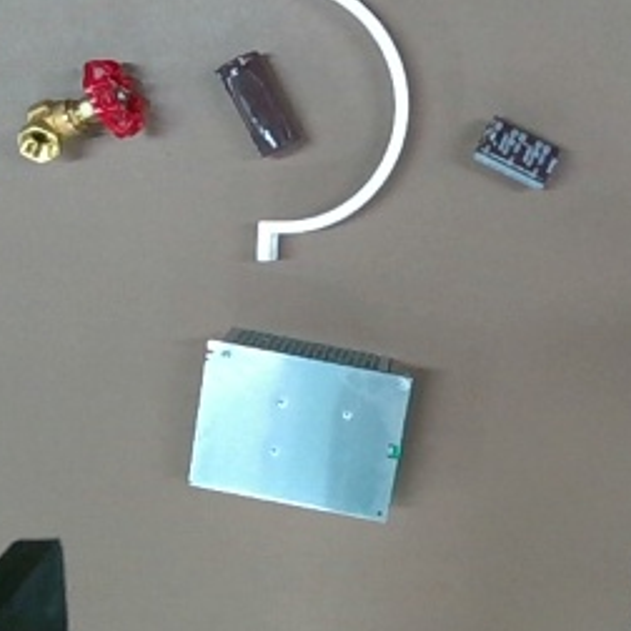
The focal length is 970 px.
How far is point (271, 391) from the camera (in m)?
0.61
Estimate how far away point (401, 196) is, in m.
0.63
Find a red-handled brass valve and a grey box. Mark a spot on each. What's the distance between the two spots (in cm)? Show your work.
Red-handled brass valve: at (111, 106), depth ≈ 58.3 cm
Grey box: at (299, 419), depth ≈ 61.3 cm
Offset in the image plane ≈ 22.3 cm
Depth offset = 61.3 − 58.3 = 3.0 cm
Distance = √(offset in the image plane² + depth offset²) = √(22.3² + 3.0²) = 22.5 cm
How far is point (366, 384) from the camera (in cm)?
60.8
